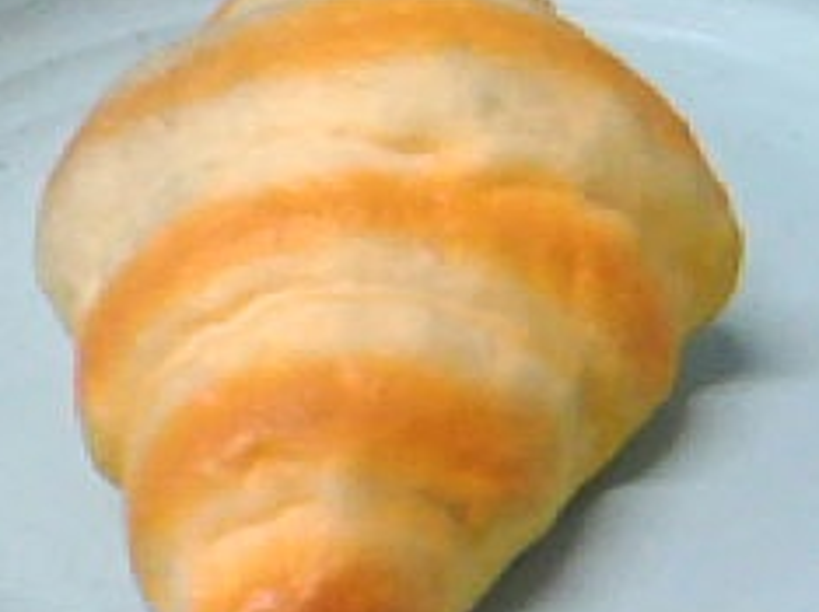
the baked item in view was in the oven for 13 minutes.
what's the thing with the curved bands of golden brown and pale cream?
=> it's a croissant-style bread roll.
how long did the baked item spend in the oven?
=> it was in the oven for 13 minutes.
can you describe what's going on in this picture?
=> it's a close-up of a single baked roll with rounded, ridged layers that narrow towards the bottom of the view. it's sitting on a smooth, pale surface and casts a soft shadow to its right. the picture is a bit blurry and the roll runs off the top and bottom edges.
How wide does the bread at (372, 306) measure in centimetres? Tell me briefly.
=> Best guess: 7.7 cm.
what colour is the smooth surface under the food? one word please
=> white
